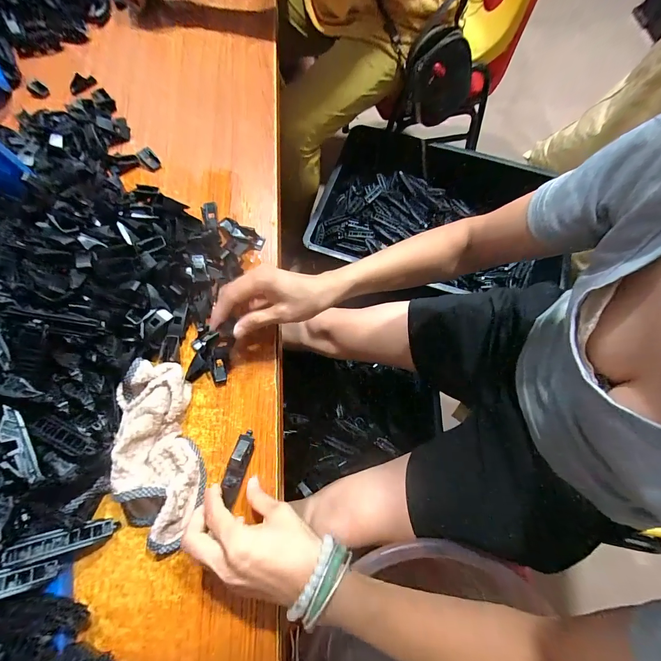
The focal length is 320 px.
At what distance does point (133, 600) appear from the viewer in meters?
0.29

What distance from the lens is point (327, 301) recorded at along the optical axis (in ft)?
1.09

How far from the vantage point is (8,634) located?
10.11 inches

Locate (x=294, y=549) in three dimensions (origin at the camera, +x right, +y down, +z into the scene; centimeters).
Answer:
(-2.8, 16.9, 24.6)

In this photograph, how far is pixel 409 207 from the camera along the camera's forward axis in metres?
0.82

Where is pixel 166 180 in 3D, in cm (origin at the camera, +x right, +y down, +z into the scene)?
(-22.9, -20.9, 44.3)

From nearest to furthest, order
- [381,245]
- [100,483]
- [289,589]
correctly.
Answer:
[289,589], [100,483], [381,245]

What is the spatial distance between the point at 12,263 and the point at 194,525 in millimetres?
321

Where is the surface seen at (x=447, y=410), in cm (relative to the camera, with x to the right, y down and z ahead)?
(25.3, 17.3, 68.7)

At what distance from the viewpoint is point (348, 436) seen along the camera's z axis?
66.5 cm

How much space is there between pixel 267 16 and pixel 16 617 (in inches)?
35.41

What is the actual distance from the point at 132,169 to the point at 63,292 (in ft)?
0.74

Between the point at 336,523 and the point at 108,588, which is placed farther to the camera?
the point at 336,523

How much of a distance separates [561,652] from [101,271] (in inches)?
20.08

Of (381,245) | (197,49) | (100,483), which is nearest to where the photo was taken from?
(100,483)

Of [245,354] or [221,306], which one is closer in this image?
[221,306]

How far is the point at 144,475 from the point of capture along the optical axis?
291 mm

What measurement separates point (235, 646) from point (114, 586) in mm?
126

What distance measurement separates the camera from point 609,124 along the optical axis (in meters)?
0.96

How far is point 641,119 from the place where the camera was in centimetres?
90.8

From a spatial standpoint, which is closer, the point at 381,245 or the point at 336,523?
the point at 336,523

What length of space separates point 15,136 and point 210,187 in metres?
0.29

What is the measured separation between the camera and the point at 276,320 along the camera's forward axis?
323 millimetres
